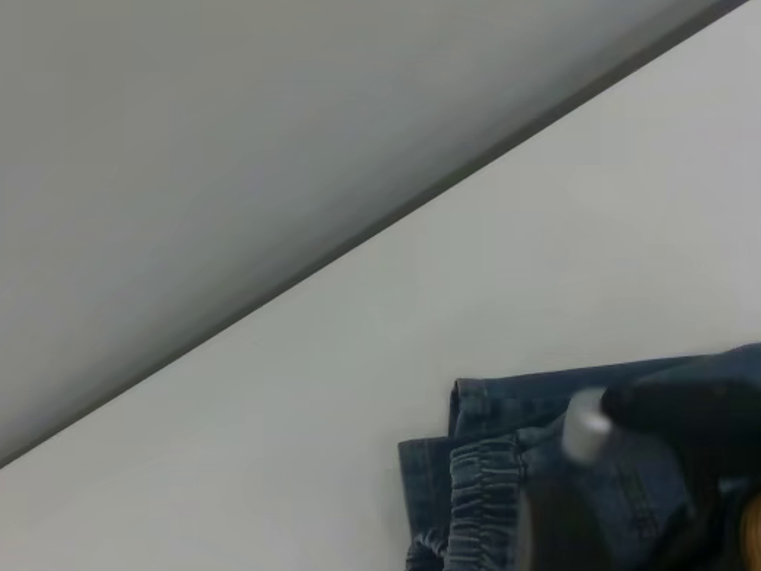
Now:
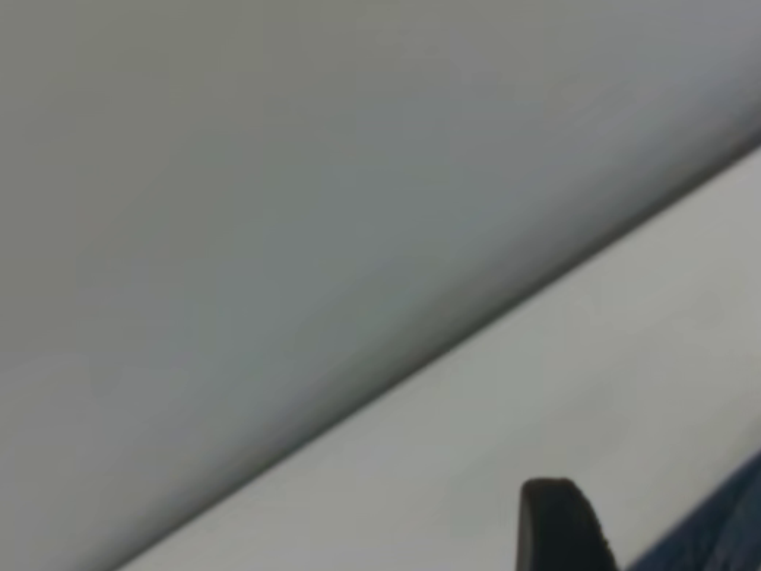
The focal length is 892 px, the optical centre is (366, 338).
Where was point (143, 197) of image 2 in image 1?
out of view
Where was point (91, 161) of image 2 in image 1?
out of view
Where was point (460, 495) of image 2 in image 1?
[288, 422]
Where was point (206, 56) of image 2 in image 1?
out of view
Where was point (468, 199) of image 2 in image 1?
[302, 115]
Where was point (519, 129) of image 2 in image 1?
[356, 44]
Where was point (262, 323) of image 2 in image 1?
[75, 238]
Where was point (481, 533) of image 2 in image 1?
[307, 460]
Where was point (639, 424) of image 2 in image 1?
[465, 352]
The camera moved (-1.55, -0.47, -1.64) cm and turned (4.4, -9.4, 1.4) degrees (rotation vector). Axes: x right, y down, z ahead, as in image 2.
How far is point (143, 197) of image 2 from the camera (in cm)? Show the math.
In image 1: out of view, so can't triangulate
Estimated depth ≈ 43.8 cm
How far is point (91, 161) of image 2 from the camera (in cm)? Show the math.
In image 1: out of view, so can't triangulate
Estimated depth ≈ 41.1 cm
